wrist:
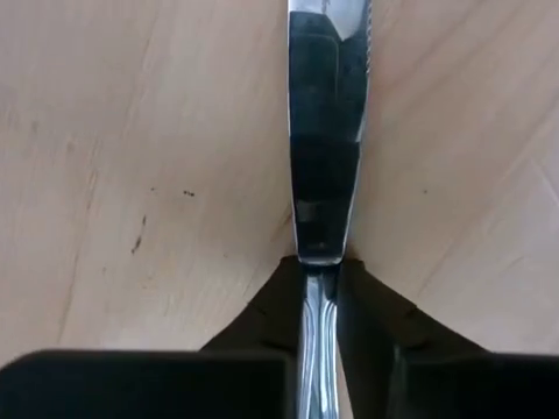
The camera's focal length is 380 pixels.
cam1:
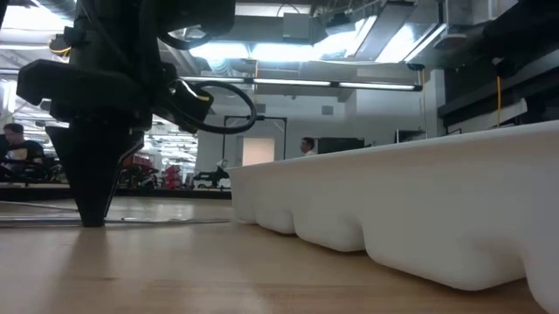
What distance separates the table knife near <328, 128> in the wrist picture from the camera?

7.6 centimetres.

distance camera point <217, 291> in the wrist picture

9.9 centimetres.

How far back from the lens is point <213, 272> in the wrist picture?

9.7 centimetres.

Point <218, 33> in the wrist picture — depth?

7.5 centimetres.

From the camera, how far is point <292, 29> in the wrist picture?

7.1 centimetres.

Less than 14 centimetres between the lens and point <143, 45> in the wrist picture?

Yes.

